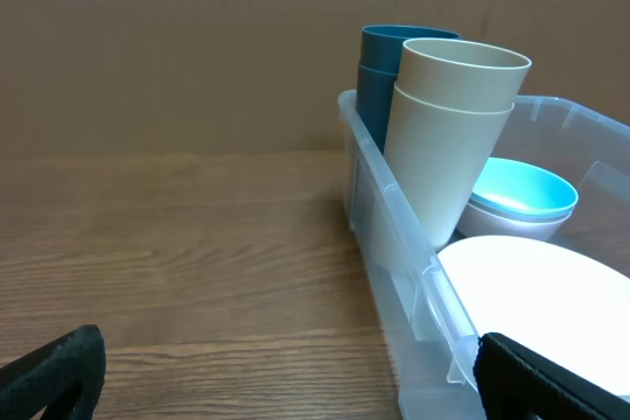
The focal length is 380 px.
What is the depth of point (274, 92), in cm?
57.4
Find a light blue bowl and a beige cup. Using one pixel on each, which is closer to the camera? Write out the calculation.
Light blue bowl: pixel (518, 190), depth ≈ 42.5 cm
Beige cup: pixel (463, 75), depth ≈ 24.9 cm
Depths: 24.9 < 42.5
Closer: beige cup
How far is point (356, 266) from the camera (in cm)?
38.4
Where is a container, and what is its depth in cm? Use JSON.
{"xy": [560, 135], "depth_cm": 44.2}
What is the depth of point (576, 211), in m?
0.422
